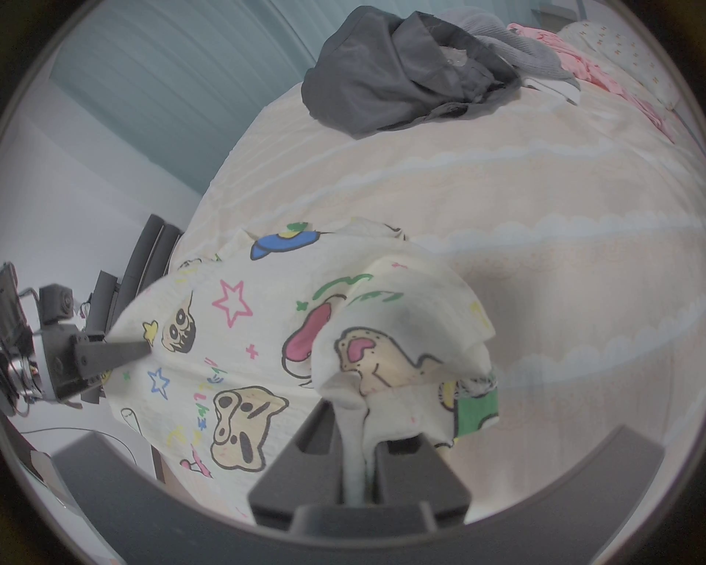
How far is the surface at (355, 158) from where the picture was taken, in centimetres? 17.4 centimetres
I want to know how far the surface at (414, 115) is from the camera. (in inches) 6.0 inches
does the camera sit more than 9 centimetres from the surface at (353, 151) yes
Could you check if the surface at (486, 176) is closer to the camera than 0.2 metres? yes
